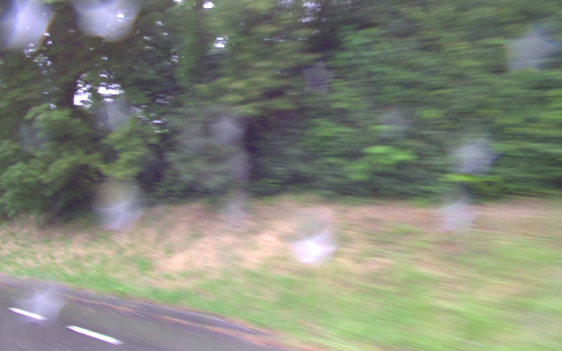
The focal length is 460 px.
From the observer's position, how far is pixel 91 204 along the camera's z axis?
13.1m

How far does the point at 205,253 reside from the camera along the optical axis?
8.59 metres

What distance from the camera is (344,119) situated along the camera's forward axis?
8.31 metres

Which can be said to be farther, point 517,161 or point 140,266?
point 140,266

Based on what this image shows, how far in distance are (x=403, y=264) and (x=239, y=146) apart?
3.87 meters

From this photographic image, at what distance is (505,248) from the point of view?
6186 mm

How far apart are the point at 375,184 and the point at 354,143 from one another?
2.56 ft

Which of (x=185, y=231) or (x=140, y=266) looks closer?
(x=140, y=266)

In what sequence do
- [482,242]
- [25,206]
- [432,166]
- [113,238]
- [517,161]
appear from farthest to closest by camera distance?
[25,206]
[113,238]
[432,166]
[517,161]
[482,242]

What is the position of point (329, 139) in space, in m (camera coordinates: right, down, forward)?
(0.86, -0.61, 8.37)

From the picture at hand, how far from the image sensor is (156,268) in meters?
8.69

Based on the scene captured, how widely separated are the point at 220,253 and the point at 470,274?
4.22 m

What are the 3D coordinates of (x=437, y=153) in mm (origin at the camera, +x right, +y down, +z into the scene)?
(2413, -328, 7494)

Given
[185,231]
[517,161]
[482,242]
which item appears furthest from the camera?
[185,231]

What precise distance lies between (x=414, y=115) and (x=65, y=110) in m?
7.75

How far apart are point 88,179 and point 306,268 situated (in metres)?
8.78

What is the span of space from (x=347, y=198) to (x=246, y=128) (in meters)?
2.69

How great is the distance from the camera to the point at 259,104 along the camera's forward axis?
8.14 meters

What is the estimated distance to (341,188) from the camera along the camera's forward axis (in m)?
8.52

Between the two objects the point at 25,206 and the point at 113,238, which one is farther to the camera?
the point at 25,206

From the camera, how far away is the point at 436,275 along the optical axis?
20.0 feet

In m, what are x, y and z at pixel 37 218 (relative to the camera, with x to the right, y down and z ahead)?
(-8.22, 1.41, 14.66)

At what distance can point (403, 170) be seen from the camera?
25.7 feet
